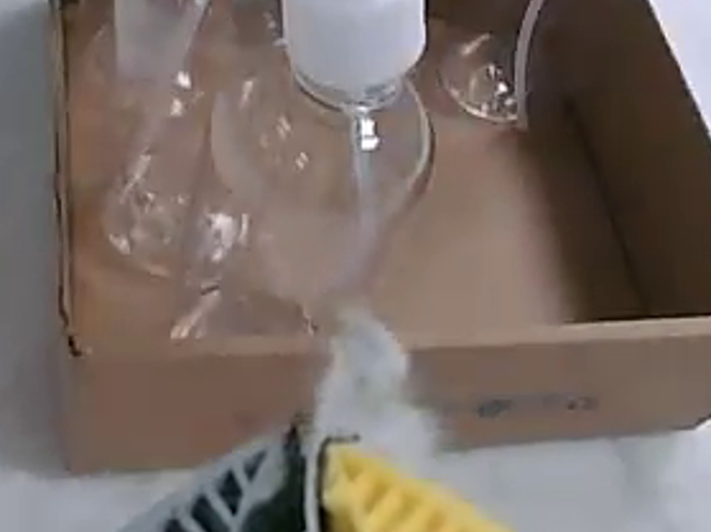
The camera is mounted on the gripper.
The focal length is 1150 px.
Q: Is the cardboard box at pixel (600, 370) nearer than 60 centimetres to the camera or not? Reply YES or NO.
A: YES.
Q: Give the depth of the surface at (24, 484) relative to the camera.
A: Around 30.6 centimetres.
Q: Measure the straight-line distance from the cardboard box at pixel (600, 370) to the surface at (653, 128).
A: They're about 9.7 centimetres apart.
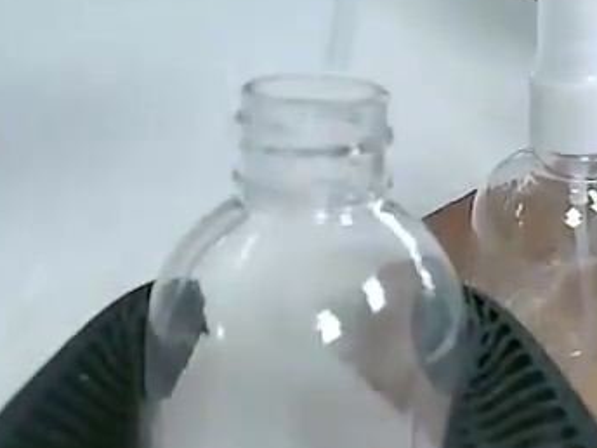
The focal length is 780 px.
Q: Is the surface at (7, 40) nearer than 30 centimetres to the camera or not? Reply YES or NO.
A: NO.
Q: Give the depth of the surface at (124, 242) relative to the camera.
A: Around 36.6 centimetres.
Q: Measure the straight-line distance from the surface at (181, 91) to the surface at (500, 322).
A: They're about 37.0 centimetres apart.
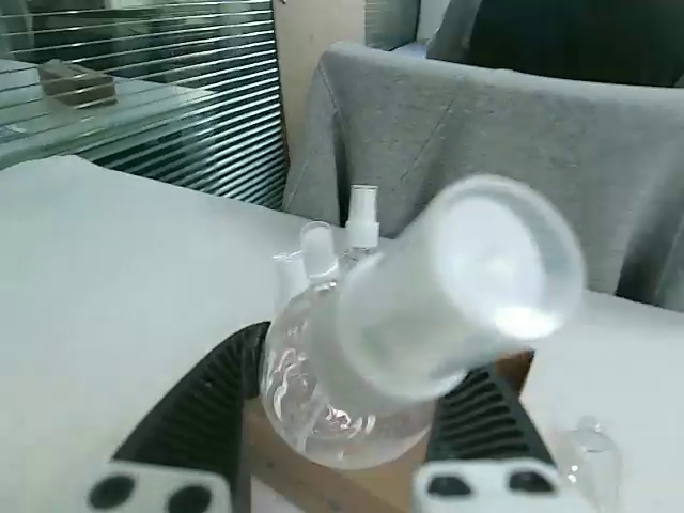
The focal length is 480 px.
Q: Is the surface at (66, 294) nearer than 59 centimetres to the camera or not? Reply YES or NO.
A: YES.
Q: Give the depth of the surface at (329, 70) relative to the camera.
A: Around 53.3 centimetres.
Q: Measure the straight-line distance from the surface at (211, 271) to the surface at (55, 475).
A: They're about 24.2 centimetres apart.
